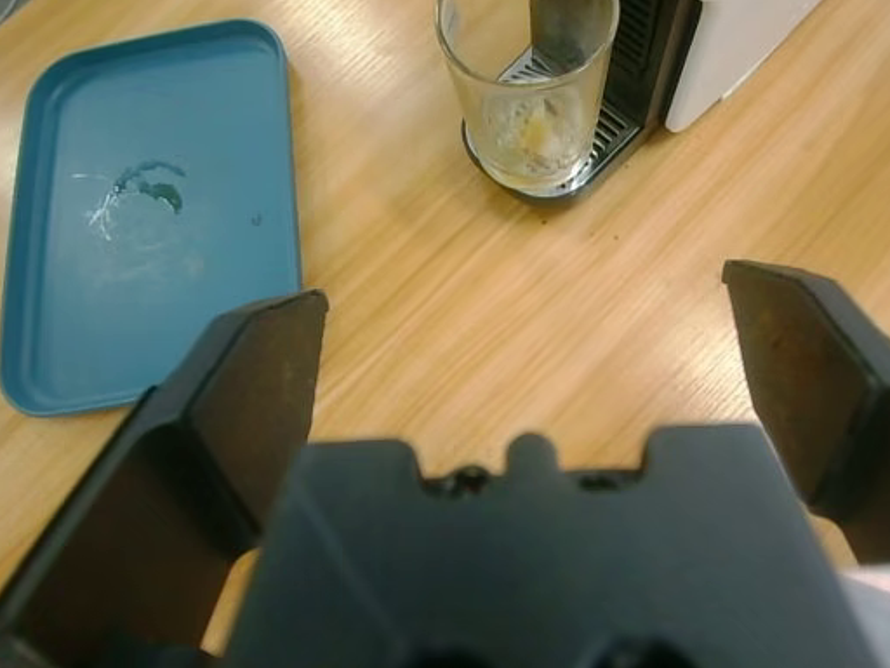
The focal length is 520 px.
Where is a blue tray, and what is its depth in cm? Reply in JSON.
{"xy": [155, 204], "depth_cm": 30.9}
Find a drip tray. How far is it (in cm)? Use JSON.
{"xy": [616, 131], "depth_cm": 28.1}
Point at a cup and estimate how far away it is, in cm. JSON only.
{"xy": [515, 91], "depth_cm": 20.3}
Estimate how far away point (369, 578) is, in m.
0.046
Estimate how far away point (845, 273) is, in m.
0.282
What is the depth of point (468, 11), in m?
0.232
